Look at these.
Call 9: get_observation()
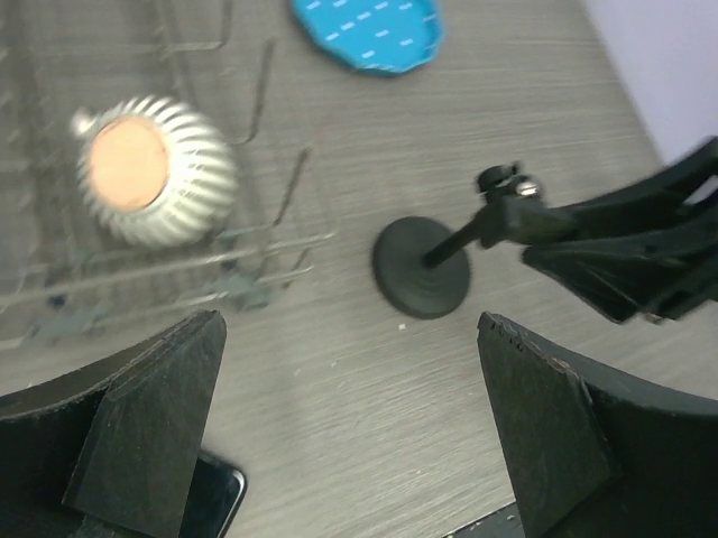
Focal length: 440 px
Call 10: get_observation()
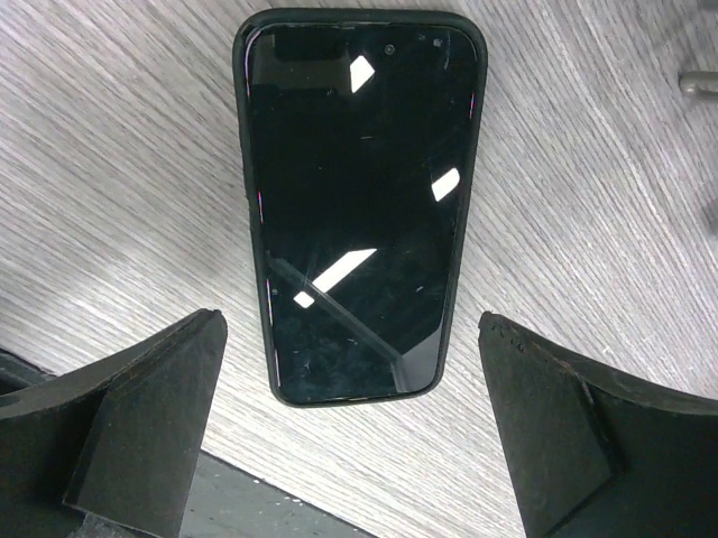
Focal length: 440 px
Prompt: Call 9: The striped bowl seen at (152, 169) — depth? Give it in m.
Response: 0.274 m

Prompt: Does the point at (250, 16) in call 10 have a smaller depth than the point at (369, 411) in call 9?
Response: Yep

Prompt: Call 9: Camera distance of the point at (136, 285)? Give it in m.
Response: 0.371 m

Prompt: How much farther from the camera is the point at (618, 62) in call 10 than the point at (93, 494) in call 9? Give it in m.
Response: 0.074 m

